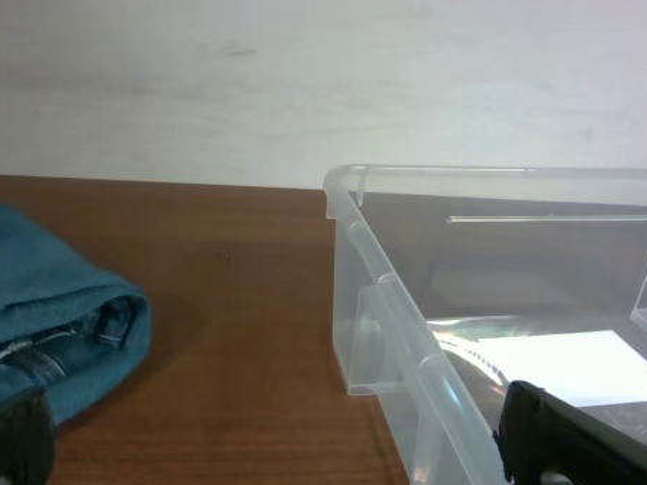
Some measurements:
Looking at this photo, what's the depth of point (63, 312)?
Estimated at 0.277m.
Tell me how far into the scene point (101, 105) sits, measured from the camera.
Somewhere near 0.558m.
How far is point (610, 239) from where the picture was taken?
Estimated at 0.398m.
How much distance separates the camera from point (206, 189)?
0.603m, roughly.
